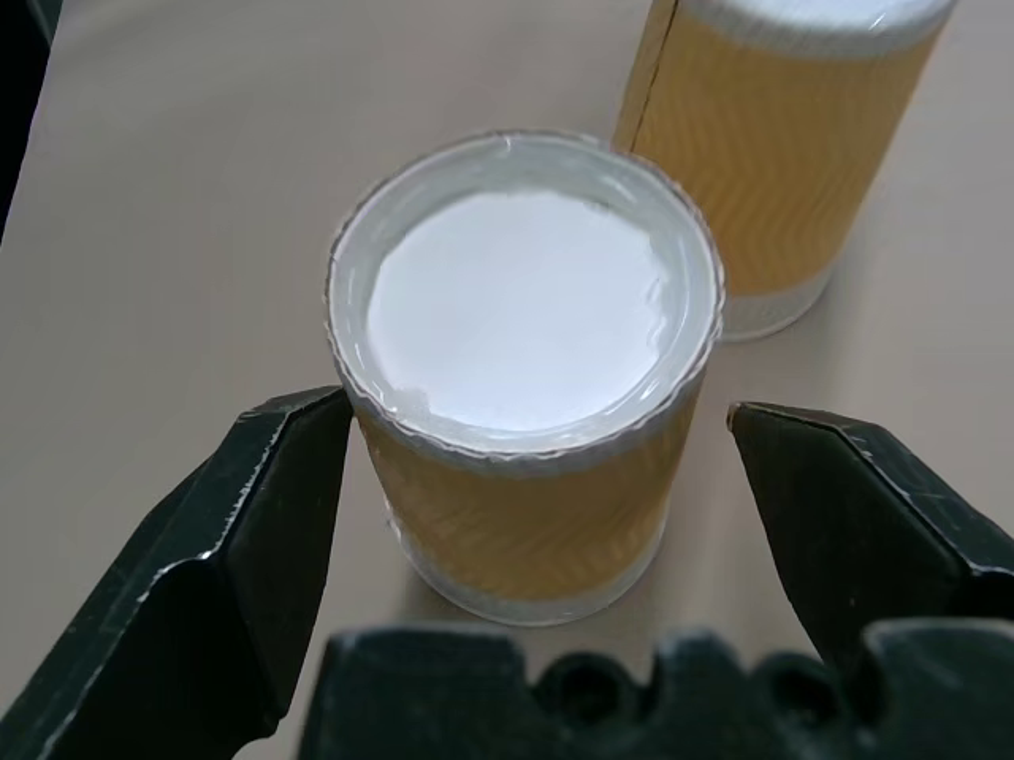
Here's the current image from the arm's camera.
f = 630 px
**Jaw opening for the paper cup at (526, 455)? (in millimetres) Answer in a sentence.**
The real width of the paper cup at (526, 455) is roughly 57 mm.

